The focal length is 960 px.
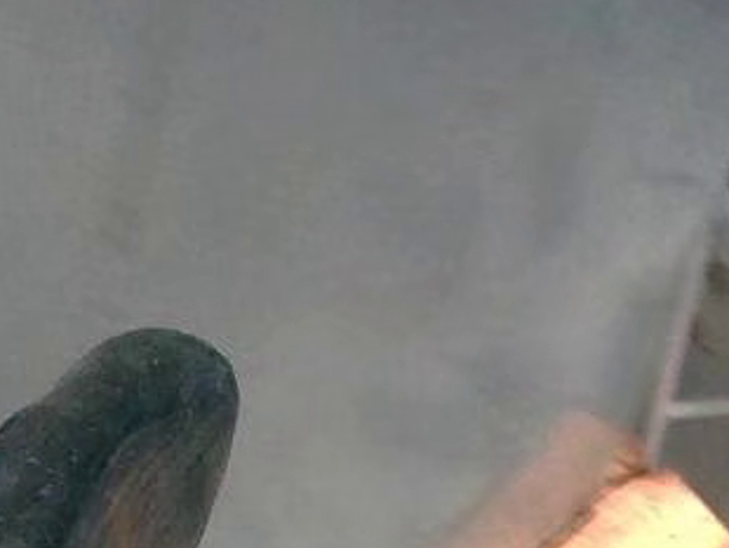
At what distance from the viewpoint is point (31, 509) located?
0.07m

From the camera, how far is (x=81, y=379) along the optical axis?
8.4cm

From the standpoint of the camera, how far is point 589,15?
33.2 centimetres

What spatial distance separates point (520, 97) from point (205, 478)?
259 millimetres

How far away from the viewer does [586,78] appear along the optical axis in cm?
35.5

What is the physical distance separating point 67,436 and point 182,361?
2.1 centimetres

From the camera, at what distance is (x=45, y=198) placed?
237 millimetres

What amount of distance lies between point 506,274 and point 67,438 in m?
0.34

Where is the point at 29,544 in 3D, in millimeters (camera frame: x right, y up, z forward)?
(-22, -18, 64)

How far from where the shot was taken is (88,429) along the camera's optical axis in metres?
0.08

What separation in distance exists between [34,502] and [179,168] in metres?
0.20

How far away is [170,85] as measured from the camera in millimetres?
239

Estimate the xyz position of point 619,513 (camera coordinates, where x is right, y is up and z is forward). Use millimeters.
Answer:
(200, -189, 729)

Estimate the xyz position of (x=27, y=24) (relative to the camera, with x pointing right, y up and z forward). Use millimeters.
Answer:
(-70, 52, 208)

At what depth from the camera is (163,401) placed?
0.09 m

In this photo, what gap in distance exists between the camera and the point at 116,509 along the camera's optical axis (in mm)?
75
